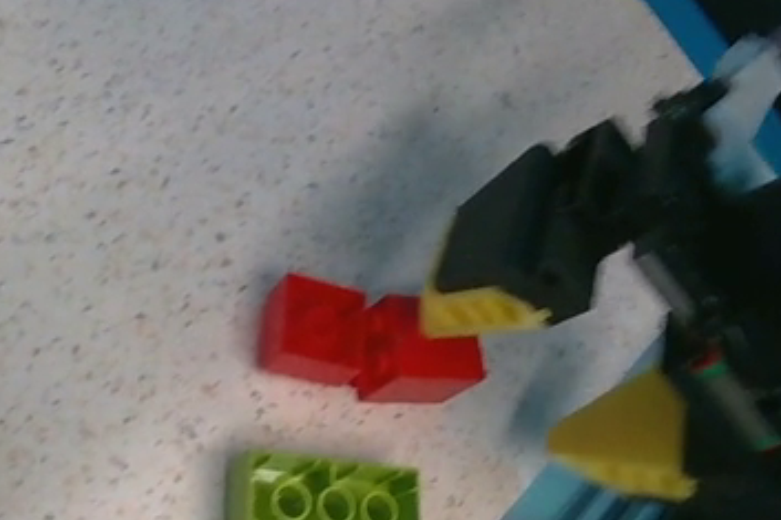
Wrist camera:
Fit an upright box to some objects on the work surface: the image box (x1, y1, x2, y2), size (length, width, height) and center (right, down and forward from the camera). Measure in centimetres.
- red toy block: [259, 272, 367, 385], [3.3, 3.2, 2.4], [-3.2, 2.8, 30.9] cm

